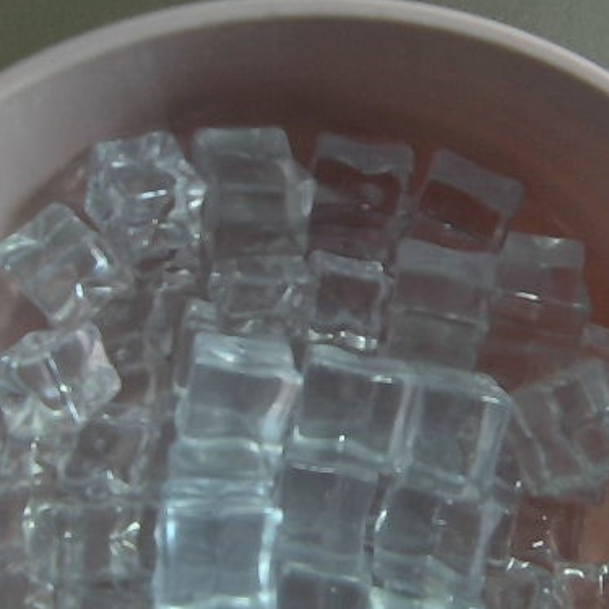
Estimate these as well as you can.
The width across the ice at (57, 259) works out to 0.9 inches.
